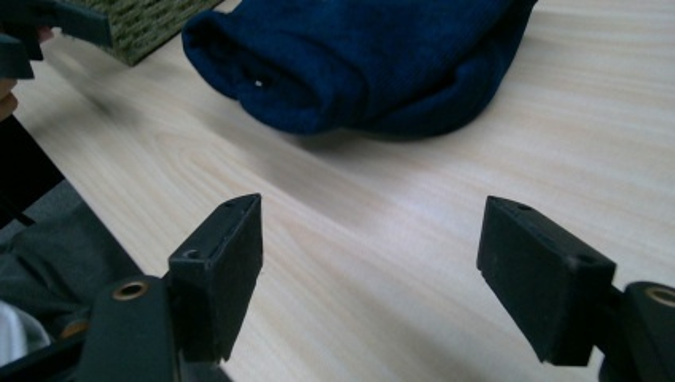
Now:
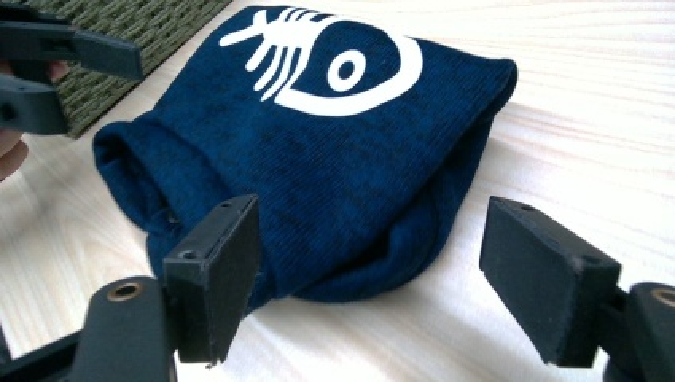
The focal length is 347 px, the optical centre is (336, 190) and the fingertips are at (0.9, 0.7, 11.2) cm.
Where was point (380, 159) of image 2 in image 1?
[448, 17]
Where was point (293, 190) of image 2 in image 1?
[379, 36]
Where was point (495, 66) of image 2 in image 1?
out of view
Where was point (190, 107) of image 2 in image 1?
[269, 7]
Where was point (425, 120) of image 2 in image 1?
out of view
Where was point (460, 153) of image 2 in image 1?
[505, 30]
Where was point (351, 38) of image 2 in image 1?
out of view
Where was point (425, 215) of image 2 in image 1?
[483, 62]
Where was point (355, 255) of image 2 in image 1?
[430, 83]
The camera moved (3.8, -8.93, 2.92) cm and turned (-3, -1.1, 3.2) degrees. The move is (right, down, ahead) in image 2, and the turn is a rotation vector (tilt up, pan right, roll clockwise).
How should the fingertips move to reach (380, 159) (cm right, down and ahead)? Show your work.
Match in image 1: (448, 17)
Lens distortion: small
With the camera's turn undone = (448, 17) rotated by (3, 1.1, -3.2) degrees = (448, -14)
Disparity in y = -14 - 159 = -173 px
Pixels from centre = -14 - 190 = -204 px
Depth = (focal length · move down - pixels from centre · move ahead) / disparity = (347 · (-8.93) - (-204) · 2.92) / (-173) = (-3098.71 - (-595.68)) / (-173) = -2503.03 / (-173) = 14.5 cm
Right of the camera = (x - centre x) · depth / focal length = (380 - 336) · 14.5 / 347 = 1.8 cm
Down from the camera = (y - centre y) · depth / focal length = (159 - 190) · 14.5 / 347 = -1.3 cm
From the fingertips = (right, down, depth) - fingertips = (1.8, -1.3, 14.5) - (0.9, 0.7, 11.2) = (0.9, -2.0, 3.3) cm
Is that point where the fingertips would close? no
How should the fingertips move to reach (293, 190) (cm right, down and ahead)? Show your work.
Match in image 1: (379, 36)
Lens distortion: small
With the camera's turn undone = (379, 36) rotated by (3, 1.1, -3.2) degrees = (378, 11)
Disparity in y = 11 - 190 = -179 px
Pixels from centre = 11 - 190 = -179 px
Depth = (focal length · move down - pixels from centre · move ahead) / disparity = (347 · (-8.93) - (-179) · 2.92) / (-179) = (-3098.71 - (-522.68)) / (-179) = -2576.03 / (-179) = 14.4 cm
Right of the camera = (x - centre x) · depth / focal length = (293 - 336) · 14.4 / 347 = -1.8 cm
Down from the camera = (y - centre y) · depth / focal length = (190 - 190) · 14.4 / 347 = 0.0 cm
From the fingertips = (right, down, depth) - fingertips = (-1.8, 0.0, 14.4) - (0.9, 0.7, 11.2) = (-2.7, -0.7, 3.2) cm
Is that point where the fingertips would close? no
